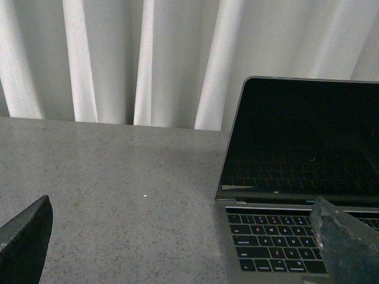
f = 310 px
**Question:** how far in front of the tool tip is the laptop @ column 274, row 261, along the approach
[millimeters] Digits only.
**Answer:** 178

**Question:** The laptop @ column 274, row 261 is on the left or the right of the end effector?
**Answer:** right

